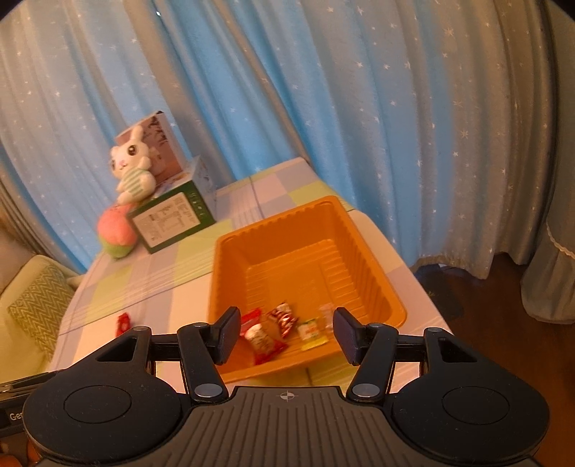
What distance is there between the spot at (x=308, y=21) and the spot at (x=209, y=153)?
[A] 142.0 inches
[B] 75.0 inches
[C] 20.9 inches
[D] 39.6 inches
C
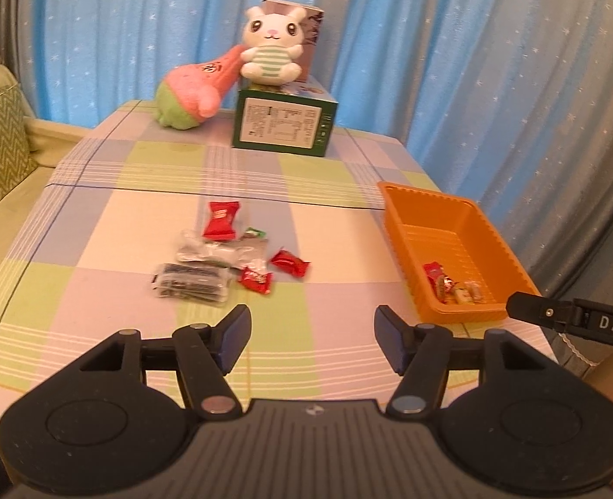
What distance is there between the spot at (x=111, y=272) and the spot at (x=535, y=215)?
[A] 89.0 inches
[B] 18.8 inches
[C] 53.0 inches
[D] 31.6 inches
C
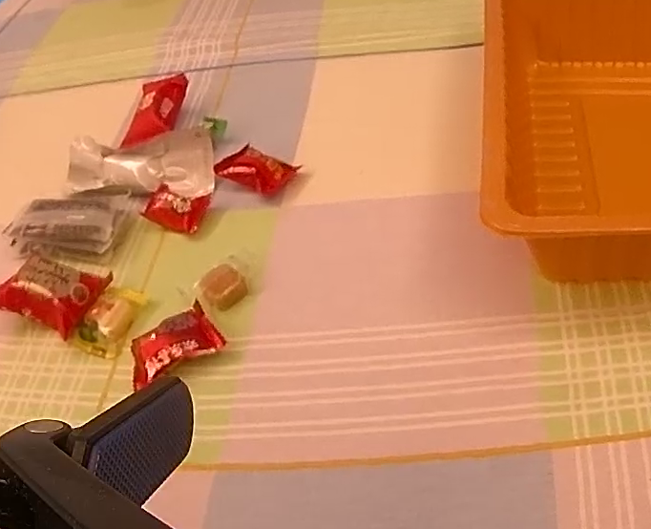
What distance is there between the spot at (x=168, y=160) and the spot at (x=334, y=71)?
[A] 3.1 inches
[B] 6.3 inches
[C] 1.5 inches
B
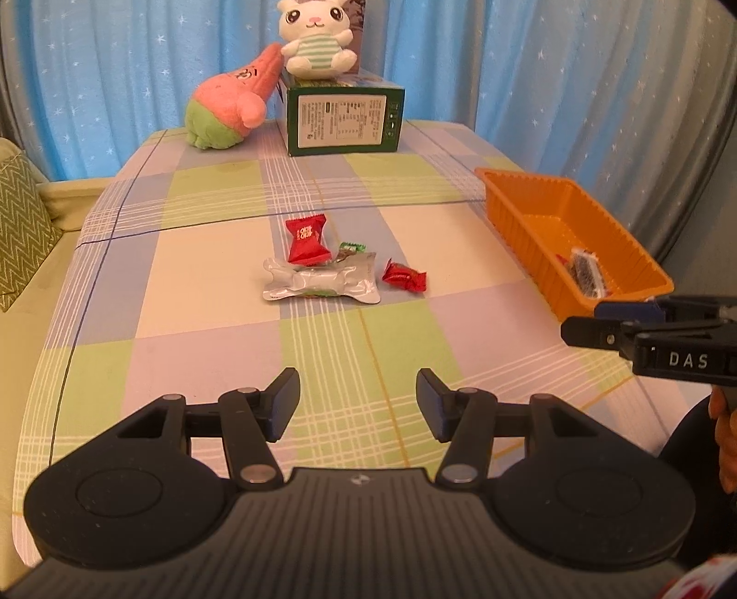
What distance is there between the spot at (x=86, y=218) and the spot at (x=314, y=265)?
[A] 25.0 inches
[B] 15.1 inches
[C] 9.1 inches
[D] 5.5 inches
B
